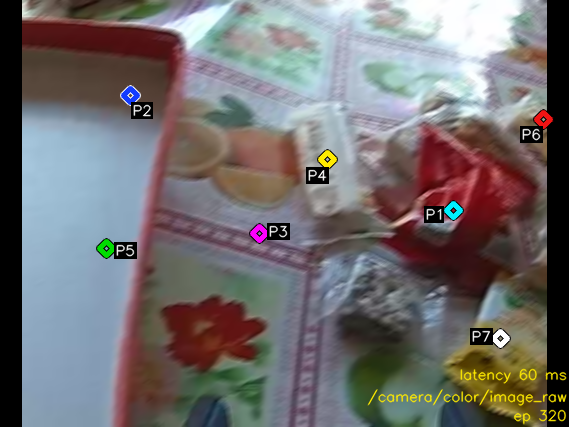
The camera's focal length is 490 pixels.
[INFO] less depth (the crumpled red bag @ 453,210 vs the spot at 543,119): the crumpled red bag @ 453,210
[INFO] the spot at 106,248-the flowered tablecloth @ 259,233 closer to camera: the spot at 106,248
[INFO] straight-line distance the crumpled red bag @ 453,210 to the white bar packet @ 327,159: 6.9 cm
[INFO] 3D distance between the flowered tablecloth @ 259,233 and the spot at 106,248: 7.2 cm
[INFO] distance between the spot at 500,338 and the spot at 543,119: 19.7 cm
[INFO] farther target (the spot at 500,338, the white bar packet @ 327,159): the white bar packet @ 327,159
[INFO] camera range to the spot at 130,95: 24.9 cm
